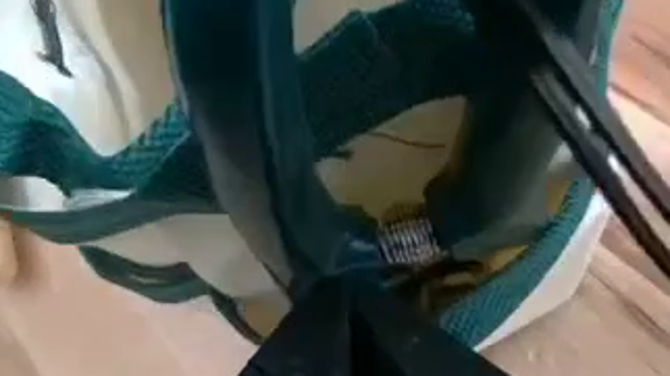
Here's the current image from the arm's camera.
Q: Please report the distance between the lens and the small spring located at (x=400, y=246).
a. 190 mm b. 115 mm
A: b
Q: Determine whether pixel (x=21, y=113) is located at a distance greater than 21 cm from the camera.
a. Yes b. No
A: b
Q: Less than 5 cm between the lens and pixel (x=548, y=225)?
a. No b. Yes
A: a
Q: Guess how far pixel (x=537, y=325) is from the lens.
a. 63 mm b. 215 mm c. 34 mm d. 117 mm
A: b
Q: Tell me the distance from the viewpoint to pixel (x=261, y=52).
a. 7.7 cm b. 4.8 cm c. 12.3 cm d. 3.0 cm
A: a
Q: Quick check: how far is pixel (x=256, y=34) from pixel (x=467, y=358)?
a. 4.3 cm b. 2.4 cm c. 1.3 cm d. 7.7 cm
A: a
